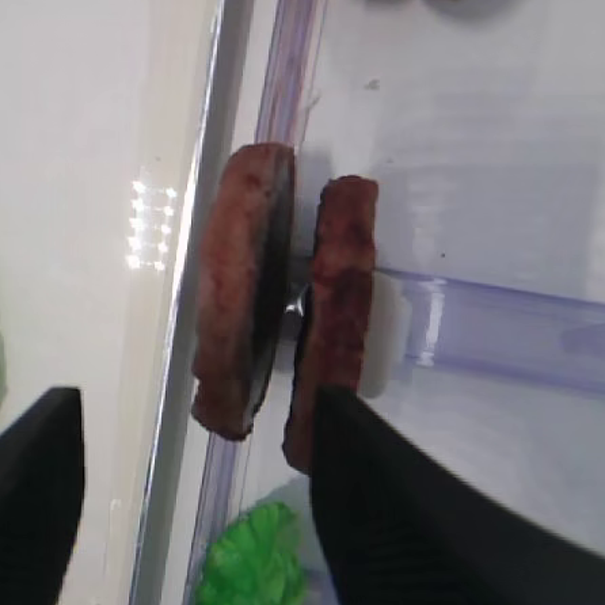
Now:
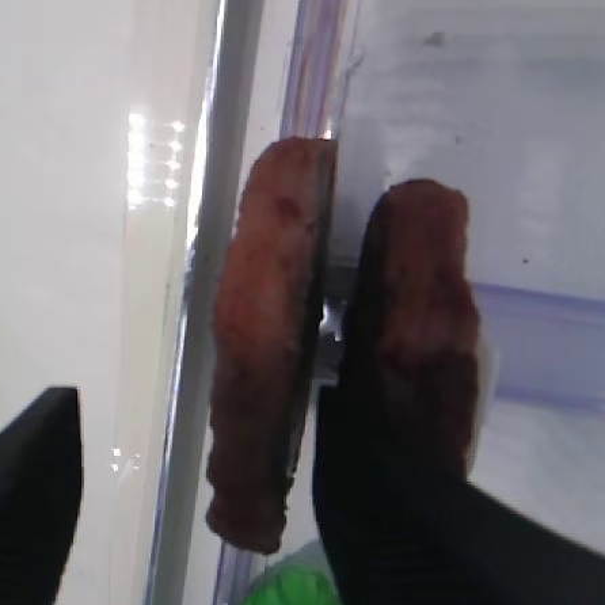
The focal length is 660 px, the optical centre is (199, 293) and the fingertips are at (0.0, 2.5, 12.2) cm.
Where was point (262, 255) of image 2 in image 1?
[233, 210]
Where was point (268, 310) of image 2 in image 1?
[236, 244]
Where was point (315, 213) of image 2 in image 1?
[271, 185]
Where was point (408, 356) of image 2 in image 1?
[327, 271]
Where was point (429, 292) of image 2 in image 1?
[344, 234]
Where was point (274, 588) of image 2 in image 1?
[246, 522]
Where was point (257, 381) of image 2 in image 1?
[228, 288]
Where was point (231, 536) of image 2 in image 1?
[209, 422]
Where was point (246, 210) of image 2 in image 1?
[223, 183]
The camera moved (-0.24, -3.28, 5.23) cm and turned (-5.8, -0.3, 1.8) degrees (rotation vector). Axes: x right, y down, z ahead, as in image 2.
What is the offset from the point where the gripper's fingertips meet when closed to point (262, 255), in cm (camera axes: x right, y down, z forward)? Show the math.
Same point in image 1: (233, 210)
Lens distortion: small
Without the rotation = (233, 210) rotated by (5.8, 0.3, -1.8) degrees = (233, 140)
Disparity in y = 140 − 255 = -115 px
Pixels from centre = 140 − 293 = -153 px
Depth = (focal length × move down − pixels from centre × move ahead) ÷ disparity = (660 × (-3.28) − (-153) × 5.23) ÷ (-115) = (-2164.8 − (-800.19)) ÷ (-115) = -1364.61 ÷ (-115) = 11.9 cm
Right of the camera = (x − centre x) × depth ÷ focal length = (262 − 199) × 11.9 ÷ 660 = 1.1 cm
Down from the camera = (y − centre y) × depth ÷ focal length = (255 − 293) × 11.9 ÷ 660 = -0.7 cm
From the fingertips = (right, down, depth) − fingertips = (1.1, -0.7, 11.9) − (0.0, 2.5, 12.2) = (1.1, -3.2, -0.3) cm
Would closing now pinch that exact spot? no
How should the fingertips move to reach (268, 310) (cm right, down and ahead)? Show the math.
Same point in image 1: (236, 244)
Lens distortion: small
Without the rotation = (236, 244) rotated by (5.8, 0.3, -1.8) degrees = (237, 175)
Disparity in y = 175 − 310 = -135 px
Pixels from centre = 175 − 293 = -118 px
Depth = (focal length × move down − pixels from centre × move ahead) ÷ disparity = (660 × (-3.28) − (-118) × 5.23) ÷ (-135) = (-2164.8 − (-617.14)) ÷ (-135) = -1547.66 ÷ (-135) = 11.5 cm
Right of the camera = (x − centre x) × depth ÷ focal length = (268 − 199) × 11.5 ÷ 660 = 1.2 cm
Down from the camera = (y − centre y) × depth ÷ focal length = (310 − 293) × 11.5 ÷ 660 = 0.3 cm
From the fingertips = (right, down, depth) − fingertips = (1.2, 0.3, 11.5) − (0.0, 2.5, 12.2) = (1.2, -2.2, -0.7) cm
Would closing now pinch that exact spot? no
